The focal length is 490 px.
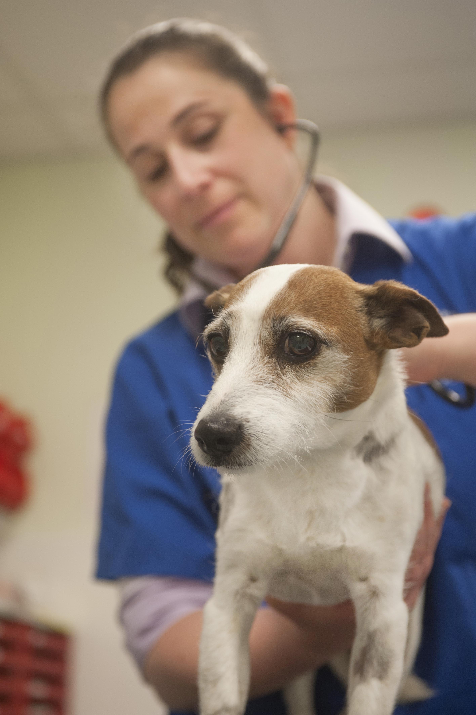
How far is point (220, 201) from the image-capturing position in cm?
72

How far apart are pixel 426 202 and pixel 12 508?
105 inches

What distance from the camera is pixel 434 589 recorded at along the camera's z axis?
69cm

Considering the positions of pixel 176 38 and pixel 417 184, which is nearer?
pixel 176 38

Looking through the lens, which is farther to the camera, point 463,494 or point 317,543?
point 463,494

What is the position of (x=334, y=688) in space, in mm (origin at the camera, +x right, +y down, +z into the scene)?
(152, 519, 764)

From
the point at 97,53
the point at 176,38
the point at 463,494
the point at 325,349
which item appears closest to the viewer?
the point at 325,349

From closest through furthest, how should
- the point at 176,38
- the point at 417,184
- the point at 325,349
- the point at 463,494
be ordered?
the point at 325,349 → the point at 463,494 → the point at 176,38 → the point at 417,184

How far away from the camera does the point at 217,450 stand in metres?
0.37

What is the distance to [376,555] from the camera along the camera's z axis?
433mm

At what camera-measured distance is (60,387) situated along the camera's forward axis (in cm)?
275

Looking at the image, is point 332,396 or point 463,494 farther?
point 463,494

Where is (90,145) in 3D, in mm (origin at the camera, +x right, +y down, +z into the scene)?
(-684, -979, 2250)

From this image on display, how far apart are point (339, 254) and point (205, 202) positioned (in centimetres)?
21

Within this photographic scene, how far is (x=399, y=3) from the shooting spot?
1322 mm

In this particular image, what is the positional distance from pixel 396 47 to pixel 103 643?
2902mm

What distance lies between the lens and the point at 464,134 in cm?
226

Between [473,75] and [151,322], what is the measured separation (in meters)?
1.87

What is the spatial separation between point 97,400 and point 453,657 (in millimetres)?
2340

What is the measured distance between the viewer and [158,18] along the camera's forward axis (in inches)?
53.1

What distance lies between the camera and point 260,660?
572mm

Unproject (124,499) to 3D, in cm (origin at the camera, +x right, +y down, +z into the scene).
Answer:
(-24, 29, 101)

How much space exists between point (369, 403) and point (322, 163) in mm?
1985
